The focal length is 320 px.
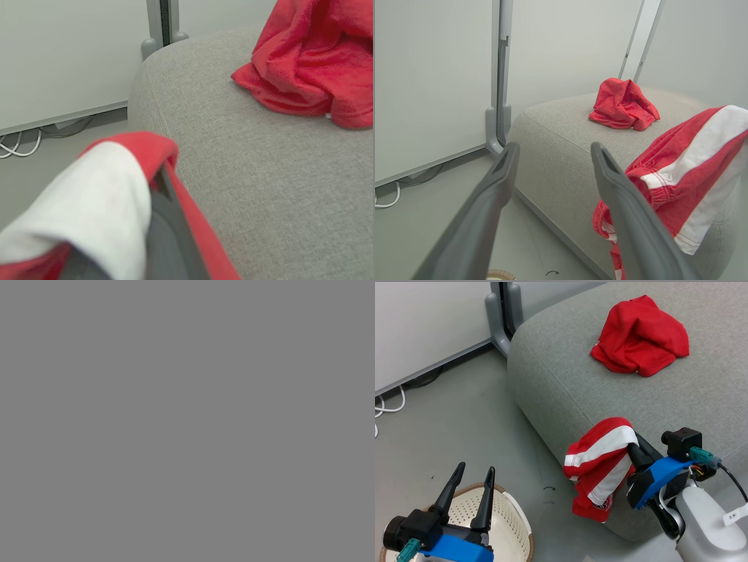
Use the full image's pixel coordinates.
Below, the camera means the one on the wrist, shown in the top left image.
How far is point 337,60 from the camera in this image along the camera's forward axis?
288 millimetres

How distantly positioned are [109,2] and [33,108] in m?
0.327

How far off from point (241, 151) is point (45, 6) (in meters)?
0.558

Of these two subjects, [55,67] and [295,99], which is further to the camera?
[55,67]

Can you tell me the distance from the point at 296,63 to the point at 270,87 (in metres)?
0.034

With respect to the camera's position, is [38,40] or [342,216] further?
[38,40]

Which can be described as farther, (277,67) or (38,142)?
(38,142)

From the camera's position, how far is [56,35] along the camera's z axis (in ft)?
2.176

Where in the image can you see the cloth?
(95, 214)

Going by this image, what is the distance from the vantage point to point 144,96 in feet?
1.382

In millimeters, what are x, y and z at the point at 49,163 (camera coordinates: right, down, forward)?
(-358, 62, 780)

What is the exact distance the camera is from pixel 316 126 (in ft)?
0.973

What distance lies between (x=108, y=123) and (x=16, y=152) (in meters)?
0.268

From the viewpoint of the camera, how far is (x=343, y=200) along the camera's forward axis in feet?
0.793

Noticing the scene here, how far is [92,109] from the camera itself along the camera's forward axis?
81.8 cm

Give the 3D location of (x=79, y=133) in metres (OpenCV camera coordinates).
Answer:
(-0.308, -0.017, 0.866)

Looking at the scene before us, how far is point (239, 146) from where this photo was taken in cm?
29.4

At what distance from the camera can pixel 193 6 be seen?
73.3 cm
